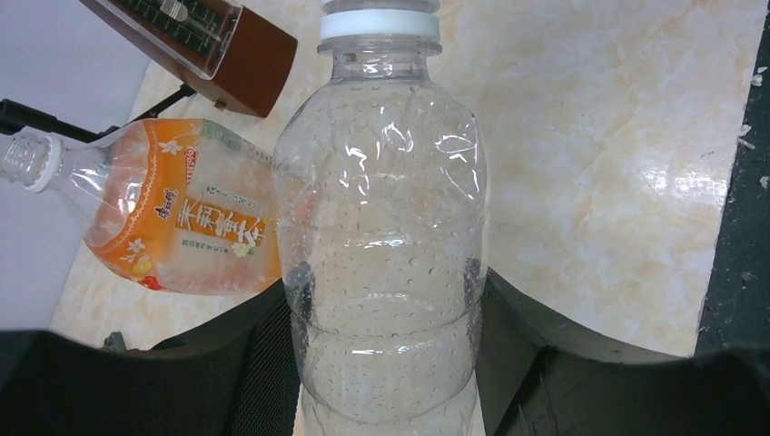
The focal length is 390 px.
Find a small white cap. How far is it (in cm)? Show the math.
Pixel: (367, 22)
Edges: (320, 24), (438, 26)
Size in pixels = sqrt((438 - 320)^2 + (26 - 24)^2) = 118 px
Actual size: about 3.0 cm
Depth = focal length * actual size / size in pixels = 390 * 3.0 / 118 = 9.9 cm
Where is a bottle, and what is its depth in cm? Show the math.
Pixel: (164, 186)
Edges: (139, 121), (139, 283)
Size in pixels = 283 - 121 = 162 px
Actual size: about 10.2 cm
Depth = focal length * actual size / size in pixels = 390 * 10.2 / 162 = 24.6 cm
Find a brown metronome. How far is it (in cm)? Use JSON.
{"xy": [217, 45], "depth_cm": 36.4}
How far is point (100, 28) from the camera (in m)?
0.545
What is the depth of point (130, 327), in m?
0.450
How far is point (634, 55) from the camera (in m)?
0.243
